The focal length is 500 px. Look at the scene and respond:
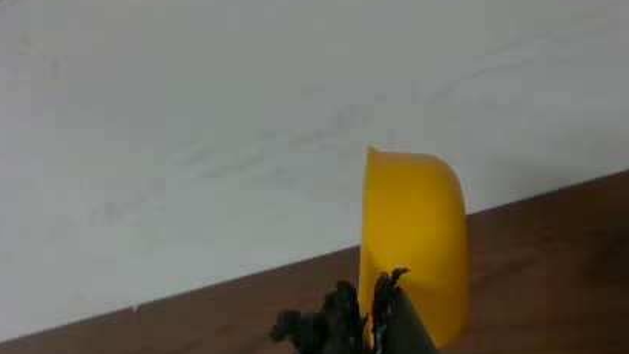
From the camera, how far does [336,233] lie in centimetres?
51.1

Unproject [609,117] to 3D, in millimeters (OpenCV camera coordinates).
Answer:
(236, -48, 376)

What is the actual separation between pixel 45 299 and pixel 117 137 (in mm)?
330

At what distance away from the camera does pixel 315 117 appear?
41.8cm

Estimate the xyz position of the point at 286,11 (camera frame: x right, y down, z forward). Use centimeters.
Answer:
(-2.0, -12.1, 36.1)

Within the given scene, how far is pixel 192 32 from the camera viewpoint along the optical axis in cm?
38.5

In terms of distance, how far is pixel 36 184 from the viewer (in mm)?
528

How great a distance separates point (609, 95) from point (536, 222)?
0.122 meters

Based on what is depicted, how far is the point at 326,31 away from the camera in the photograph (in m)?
0.366

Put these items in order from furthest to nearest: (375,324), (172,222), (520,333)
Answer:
1. (172,222)
2. (520,333)
3. (375,324)

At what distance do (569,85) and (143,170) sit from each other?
0.386 m

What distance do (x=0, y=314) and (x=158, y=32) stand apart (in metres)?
0.537

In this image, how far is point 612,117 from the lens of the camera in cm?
37.6

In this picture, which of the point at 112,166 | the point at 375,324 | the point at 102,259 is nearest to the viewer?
the point at 375,324

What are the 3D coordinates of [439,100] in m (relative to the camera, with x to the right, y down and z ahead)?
(0.100, -0.062, 0.390)

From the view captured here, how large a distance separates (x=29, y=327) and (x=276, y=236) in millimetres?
433

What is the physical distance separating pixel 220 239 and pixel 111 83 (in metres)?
0.197

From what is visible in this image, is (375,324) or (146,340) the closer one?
(375,324)

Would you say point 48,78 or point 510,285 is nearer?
point 510,285

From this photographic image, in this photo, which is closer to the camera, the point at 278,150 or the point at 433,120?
the point at 433,120

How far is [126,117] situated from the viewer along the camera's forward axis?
450mm

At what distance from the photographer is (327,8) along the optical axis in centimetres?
35.4

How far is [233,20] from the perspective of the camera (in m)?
0.373
